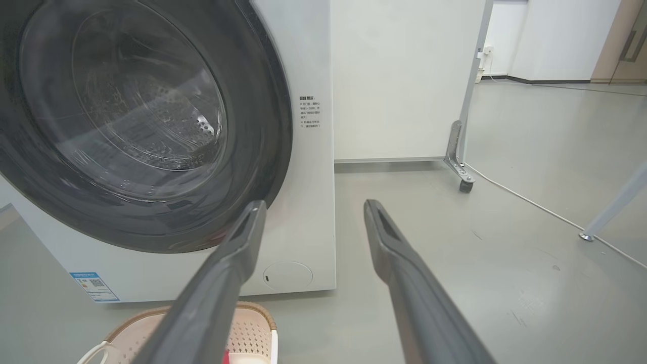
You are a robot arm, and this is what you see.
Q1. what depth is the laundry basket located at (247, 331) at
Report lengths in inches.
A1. 18.4 inches

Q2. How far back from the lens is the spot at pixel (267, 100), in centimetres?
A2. 33.5 centimetres

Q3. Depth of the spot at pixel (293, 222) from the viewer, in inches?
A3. 18.8 inches

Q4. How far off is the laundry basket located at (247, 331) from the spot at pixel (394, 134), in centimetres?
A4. 86.0 centimetres

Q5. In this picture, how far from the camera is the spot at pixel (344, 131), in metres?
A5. 0.995 metres

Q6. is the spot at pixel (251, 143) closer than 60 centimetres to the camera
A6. Yes

